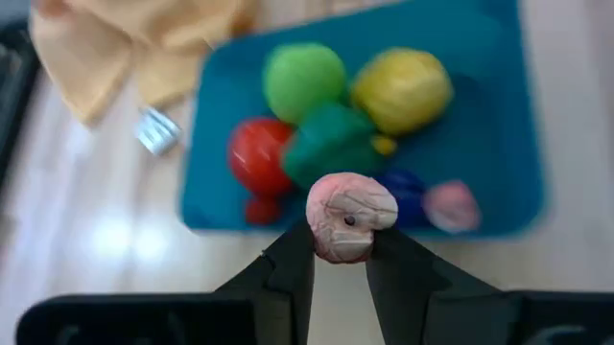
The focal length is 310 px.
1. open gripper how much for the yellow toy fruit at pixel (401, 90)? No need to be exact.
~5 centimeters
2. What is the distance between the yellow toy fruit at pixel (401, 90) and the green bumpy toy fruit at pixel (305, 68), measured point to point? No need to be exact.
~6 centimeters
